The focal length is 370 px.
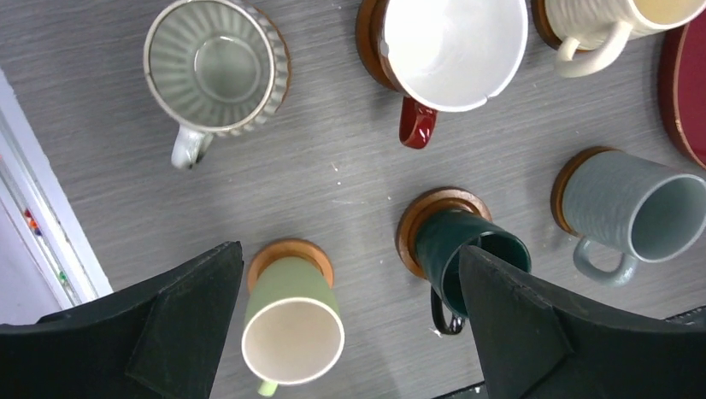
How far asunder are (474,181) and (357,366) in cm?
26.1

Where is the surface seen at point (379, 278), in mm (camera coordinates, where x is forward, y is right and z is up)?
(417, 30, -89)

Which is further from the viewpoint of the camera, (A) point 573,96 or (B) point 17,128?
(A) point 573,96

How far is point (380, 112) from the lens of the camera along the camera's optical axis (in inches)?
14.31

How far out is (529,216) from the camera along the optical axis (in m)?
0.43

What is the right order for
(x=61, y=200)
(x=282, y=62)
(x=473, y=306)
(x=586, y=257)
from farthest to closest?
(x=586, y=257) > (x=61, y=200) > (x=282, y=62) > (x=473, y=306)

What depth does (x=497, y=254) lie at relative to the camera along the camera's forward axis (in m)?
0.36

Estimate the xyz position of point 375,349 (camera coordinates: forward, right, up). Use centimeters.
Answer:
(44.4, 2.8, -18.2)

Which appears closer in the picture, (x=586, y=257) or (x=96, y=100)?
(x=96, y=100)

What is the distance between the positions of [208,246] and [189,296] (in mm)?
288

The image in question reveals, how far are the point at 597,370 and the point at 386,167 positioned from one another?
0.32 m

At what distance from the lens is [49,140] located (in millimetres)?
318

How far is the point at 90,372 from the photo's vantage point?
64 millimetres

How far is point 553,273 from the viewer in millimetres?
461

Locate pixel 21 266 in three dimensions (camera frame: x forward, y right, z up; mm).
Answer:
(351, -317, -64)

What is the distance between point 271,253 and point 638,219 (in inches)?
16.09

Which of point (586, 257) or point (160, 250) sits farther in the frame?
point (586, 257)

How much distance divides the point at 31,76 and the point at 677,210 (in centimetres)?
61.0

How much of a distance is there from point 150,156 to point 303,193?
5.66 inches

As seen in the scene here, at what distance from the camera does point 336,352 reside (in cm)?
30.6

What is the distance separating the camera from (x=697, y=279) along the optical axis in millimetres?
510

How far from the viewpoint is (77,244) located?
0.35 metres

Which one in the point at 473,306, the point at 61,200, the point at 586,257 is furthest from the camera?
the point at 586,257
